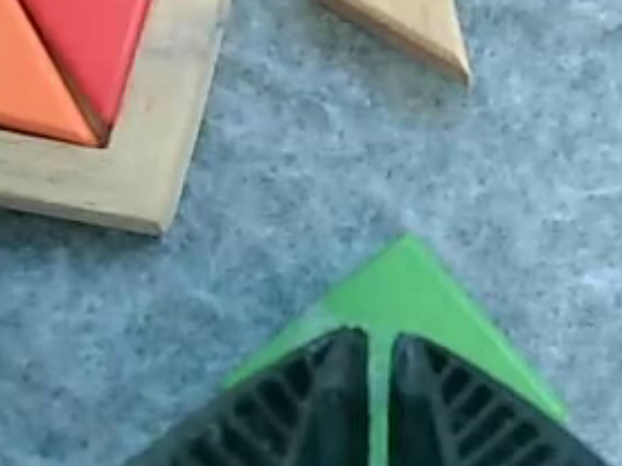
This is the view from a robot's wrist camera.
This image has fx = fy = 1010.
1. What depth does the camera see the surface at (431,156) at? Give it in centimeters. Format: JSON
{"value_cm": 16}
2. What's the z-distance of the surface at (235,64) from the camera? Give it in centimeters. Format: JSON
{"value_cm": 16}
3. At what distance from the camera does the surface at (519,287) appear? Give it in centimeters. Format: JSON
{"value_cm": 15}
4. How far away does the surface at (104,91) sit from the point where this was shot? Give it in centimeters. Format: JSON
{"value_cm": 15}
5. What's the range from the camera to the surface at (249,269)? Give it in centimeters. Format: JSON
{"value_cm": 16}
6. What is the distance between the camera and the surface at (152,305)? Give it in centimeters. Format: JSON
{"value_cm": 16}
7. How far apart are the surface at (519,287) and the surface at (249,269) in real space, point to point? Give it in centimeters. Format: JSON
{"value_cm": 4}
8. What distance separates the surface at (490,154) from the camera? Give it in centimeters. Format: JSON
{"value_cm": 16}
